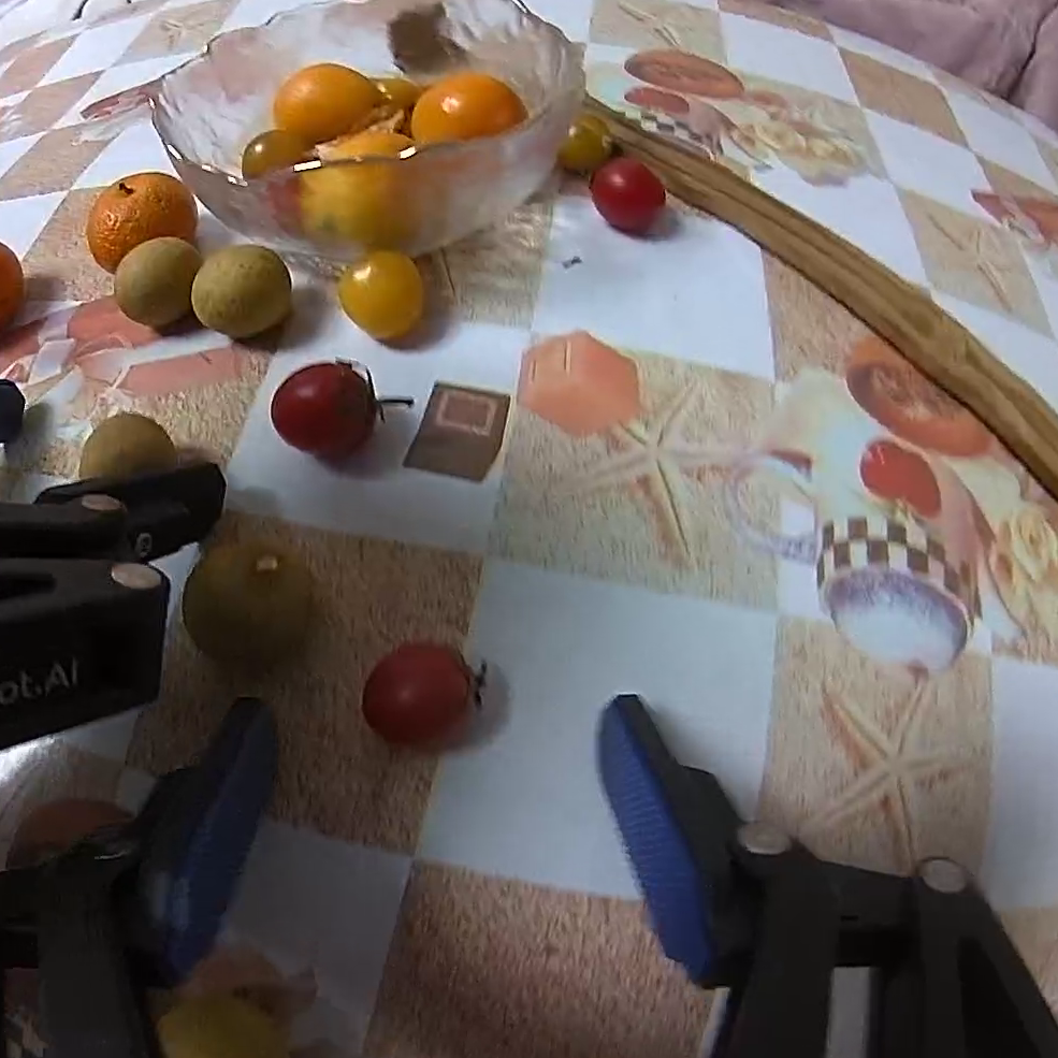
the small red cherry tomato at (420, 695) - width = 2 centimetres
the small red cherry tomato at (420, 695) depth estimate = 11 centimetres
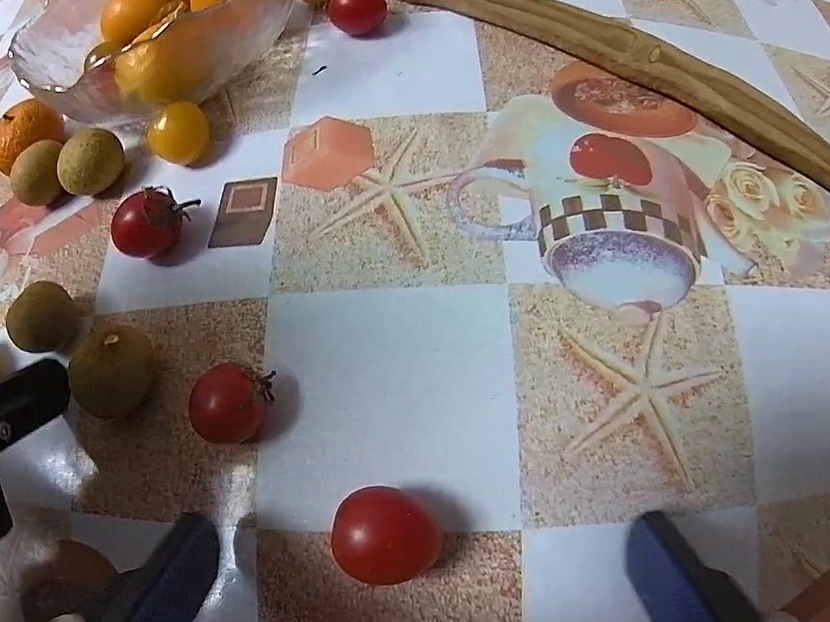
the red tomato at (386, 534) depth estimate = 10 centimetres
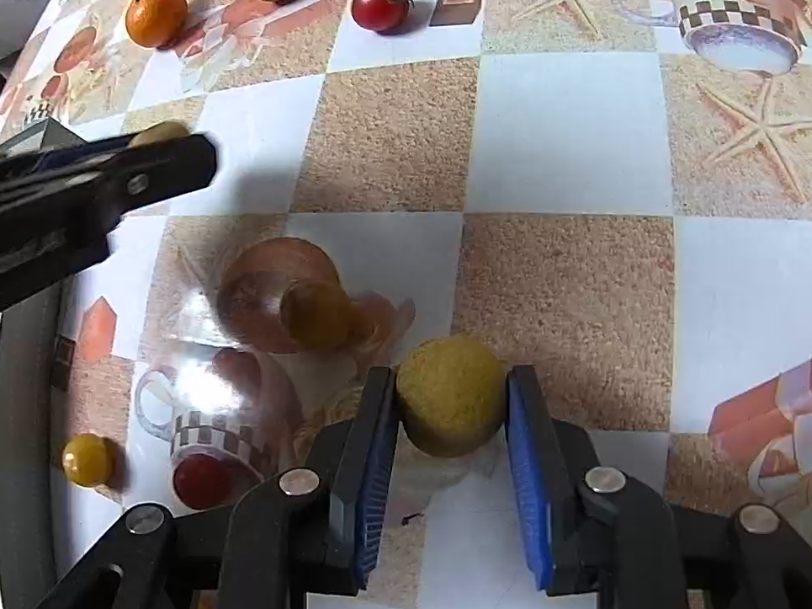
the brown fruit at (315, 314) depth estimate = 15 centimetres
